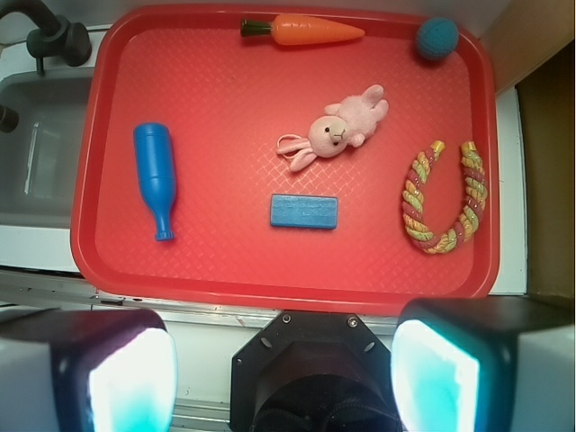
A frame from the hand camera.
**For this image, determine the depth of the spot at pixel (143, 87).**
30.9 cm

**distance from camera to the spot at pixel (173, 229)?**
29.6 cm

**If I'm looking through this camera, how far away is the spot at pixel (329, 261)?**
29.2 cm

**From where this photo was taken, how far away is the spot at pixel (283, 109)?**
30.4 cm

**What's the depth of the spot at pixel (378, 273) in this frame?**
29.0 cm

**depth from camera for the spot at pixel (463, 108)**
30.3 cm

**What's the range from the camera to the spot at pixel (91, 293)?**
29.7 cm

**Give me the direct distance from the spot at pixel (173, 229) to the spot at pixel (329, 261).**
15.9 cm

